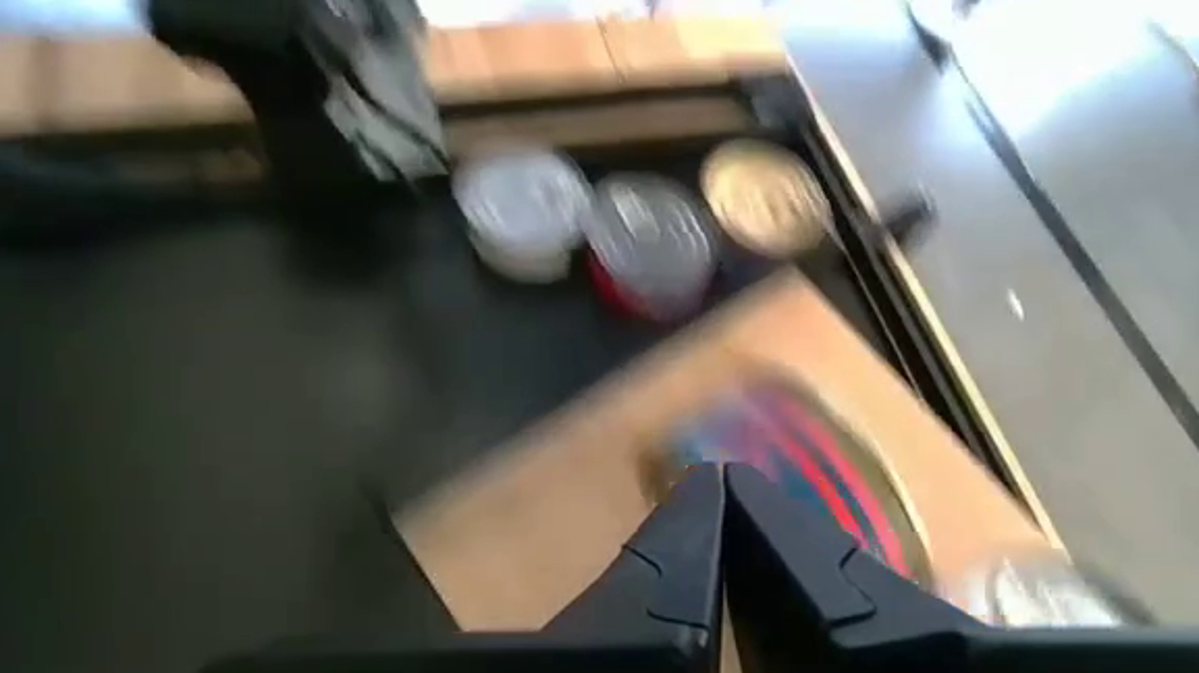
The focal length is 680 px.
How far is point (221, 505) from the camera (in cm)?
35.4
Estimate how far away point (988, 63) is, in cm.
216.2
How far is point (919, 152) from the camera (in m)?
1.896
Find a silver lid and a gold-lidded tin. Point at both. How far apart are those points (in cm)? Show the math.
Silver lid: at (649, 227), depth ≈ 45.2 cm
Gold-lidded tin: at (769, 206), depth ≈ 46.7 cm
Difference across the image ≈ 8.5 cm
Depth difference = 46.7 - 45.2 = 1.5 cm
Total distance = √(difference across the image² + depth difference²) = √(8.5² + 1.5²) = 8.6 cm
